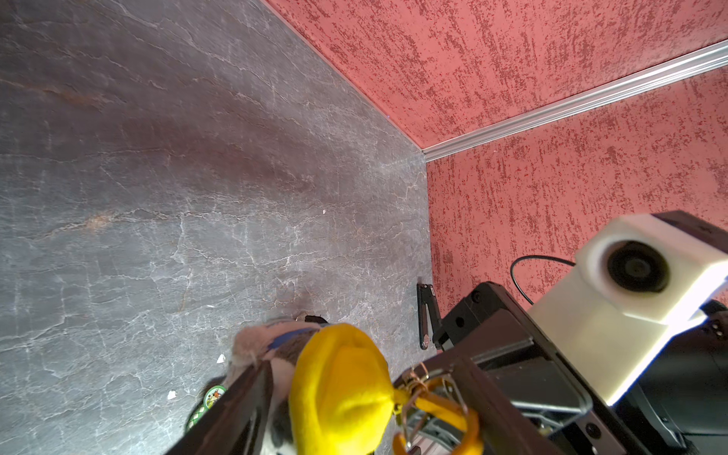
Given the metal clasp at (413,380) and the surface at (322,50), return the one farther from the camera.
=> the surface at (322,50)
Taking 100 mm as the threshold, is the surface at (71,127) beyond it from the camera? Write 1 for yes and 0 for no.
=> 1
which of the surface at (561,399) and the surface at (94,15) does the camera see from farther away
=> the surface at (94,15)
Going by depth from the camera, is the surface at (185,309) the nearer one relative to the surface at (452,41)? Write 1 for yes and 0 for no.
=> 1
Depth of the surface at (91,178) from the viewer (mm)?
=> roughly 218 mm
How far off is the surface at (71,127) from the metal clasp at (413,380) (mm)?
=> roughly 316 mm
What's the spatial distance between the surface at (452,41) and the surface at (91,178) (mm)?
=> roughly 582 mm
